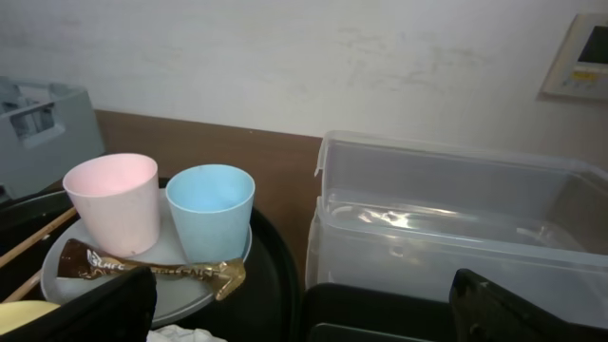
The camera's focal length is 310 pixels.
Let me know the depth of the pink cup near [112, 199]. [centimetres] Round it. Close to 25 centimetres.
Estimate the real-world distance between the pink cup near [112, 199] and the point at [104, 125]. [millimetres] I'd say 423 millimetres.
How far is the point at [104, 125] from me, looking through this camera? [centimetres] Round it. It's about 59 centimetres away.
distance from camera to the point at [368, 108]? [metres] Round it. The point at [368, 108] sits about 0.59 metres away.
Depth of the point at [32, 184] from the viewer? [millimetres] Maybe 387 millimetres.
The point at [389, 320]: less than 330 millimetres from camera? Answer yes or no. Yes.
